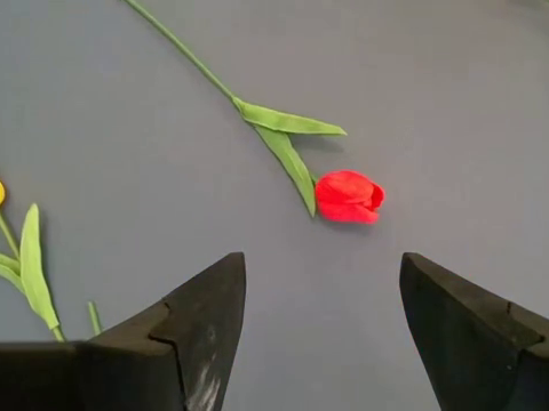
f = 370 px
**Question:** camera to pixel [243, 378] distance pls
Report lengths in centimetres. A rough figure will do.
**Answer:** approximately 27 centimetres

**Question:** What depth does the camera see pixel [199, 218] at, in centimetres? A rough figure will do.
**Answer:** approximately 30 centimetres

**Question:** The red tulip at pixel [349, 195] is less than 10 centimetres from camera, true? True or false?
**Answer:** false

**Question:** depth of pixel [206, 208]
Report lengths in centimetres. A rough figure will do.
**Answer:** approximately 30 centimetres

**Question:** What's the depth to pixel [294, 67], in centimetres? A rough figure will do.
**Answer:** approximately 30 centimetres

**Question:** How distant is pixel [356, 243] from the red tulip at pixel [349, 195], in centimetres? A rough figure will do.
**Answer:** approximately 4 centimetres

